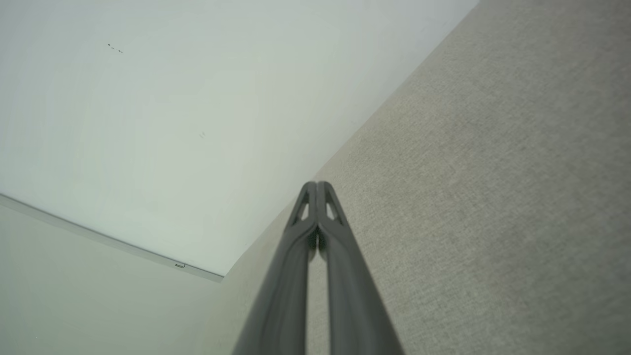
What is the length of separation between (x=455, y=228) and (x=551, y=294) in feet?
0.217

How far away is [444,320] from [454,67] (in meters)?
0.269

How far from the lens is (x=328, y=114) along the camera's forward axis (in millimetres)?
619

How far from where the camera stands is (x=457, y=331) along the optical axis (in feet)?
0.483

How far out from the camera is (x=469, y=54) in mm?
271

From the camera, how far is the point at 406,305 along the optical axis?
0.181 metres

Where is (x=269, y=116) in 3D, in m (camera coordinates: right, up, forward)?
(-0.116, 0.151, 0.622)

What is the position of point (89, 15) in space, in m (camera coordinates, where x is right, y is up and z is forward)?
(-0.484, 0.343, 0.490)

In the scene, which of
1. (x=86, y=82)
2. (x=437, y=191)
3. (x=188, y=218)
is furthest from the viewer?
(x=188, y=218)

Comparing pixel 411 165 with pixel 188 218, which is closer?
pixel 411 165

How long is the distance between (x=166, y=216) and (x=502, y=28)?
38.66 inches

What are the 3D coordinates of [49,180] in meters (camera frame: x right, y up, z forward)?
(-0.851, -0.019, 0.736)

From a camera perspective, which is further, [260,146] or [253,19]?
[260,146]

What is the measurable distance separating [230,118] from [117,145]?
352 millimetres

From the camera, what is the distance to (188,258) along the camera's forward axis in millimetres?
987

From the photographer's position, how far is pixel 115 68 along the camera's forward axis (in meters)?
0.555

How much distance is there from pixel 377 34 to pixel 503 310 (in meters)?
0.538

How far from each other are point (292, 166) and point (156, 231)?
60.6 cm

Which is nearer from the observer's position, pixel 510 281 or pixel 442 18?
pixel 510 281

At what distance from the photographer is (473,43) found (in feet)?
0.914

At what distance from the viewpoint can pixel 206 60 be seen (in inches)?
21.56

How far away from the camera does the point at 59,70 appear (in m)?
0.552

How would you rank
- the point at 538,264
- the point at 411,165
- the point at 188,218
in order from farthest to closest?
the point at 188,218 → the point at 411,165 → the point at 538,264
